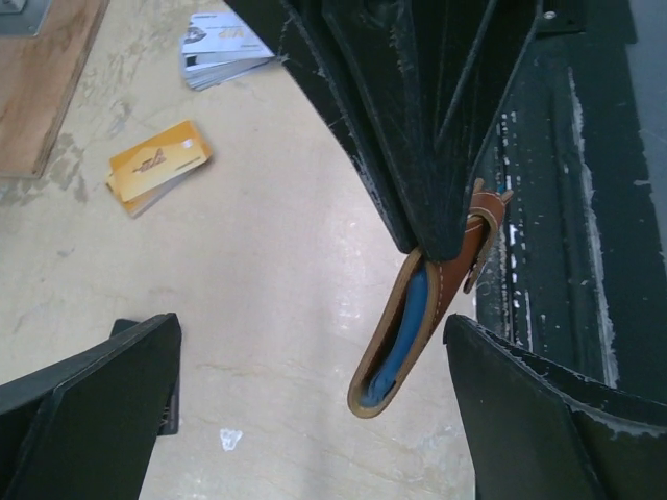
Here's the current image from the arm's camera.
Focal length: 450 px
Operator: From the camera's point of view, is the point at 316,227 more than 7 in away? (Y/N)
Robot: Y.
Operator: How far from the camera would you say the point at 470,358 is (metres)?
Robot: 0.12 m.
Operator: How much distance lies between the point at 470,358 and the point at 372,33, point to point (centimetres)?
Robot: 9 cm.
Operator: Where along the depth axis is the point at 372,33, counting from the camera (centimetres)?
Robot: 10 cm.
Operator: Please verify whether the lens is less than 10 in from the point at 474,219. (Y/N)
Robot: Y.
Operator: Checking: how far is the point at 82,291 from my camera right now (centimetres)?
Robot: 40 cm.
